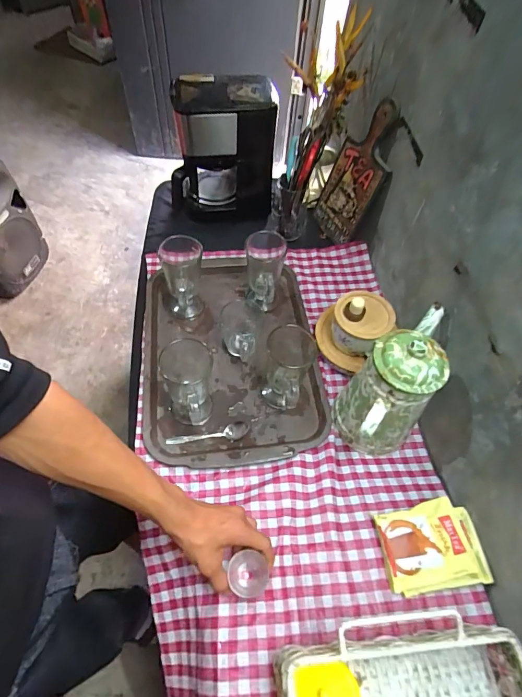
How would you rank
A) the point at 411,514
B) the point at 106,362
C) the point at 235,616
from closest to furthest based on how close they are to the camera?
the point at 235,616, the point at 411,514, the point at 106,362

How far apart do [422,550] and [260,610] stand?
21.7 centimetres

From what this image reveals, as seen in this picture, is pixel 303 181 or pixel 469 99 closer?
pixel 469 99

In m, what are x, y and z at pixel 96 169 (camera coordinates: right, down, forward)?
(-0.778, -0.847, 1.810)

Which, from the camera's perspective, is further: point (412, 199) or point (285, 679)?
point (412, 199)

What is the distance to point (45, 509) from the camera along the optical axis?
1.265 ft

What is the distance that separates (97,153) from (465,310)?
190.7 centimetres

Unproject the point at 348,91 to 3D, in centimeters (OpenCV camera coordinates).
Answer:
(16.1, -47.3, 70.5)

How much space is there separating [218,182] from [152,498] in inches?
27.70

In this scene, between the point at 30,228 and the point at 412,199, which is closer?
the point at 412,199

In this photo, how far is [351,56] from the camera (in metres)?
0.768

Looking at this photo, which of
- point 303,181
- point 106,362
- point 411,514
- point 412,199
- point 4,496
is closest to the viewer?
point 4,496

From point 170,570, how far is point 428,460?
0.424 m

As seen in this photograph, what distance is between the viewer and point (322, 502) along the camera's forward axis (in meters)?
0.547

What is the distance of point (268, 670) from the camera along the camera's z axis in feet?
1.419

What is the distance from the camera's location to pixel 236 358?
0.701 metres

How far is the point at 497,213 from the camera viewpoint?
456 mm

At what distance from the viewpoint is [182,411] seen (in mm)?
633

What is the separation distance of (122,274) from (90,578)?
107.6 cm

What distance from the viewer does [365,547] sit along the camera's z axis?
1.681ft

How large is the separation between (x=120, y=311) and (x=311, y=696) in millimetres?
1374

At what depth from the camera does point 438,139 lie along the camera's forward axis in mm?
591

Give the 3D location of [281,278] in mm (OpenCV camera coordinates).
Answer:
(41, -145, 789)
